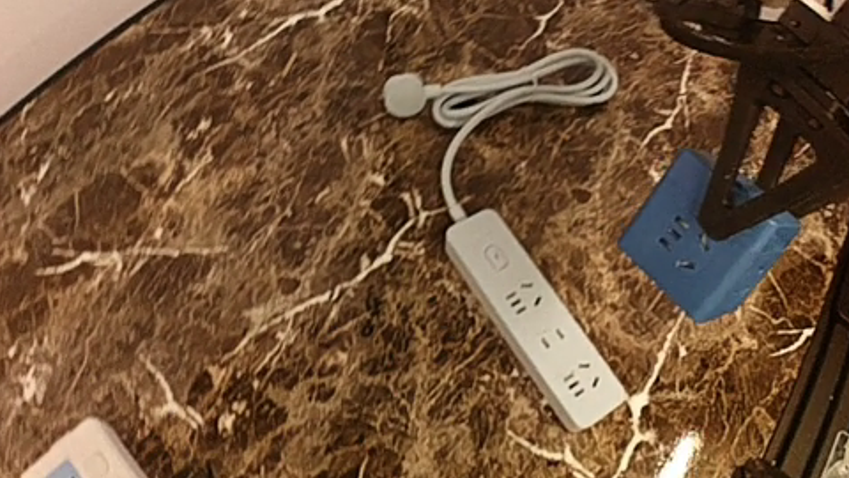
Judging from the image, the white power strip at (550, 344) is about 0.171 meters long.
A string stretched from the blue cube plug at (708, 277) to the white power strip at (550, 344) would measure 0.170 meters.
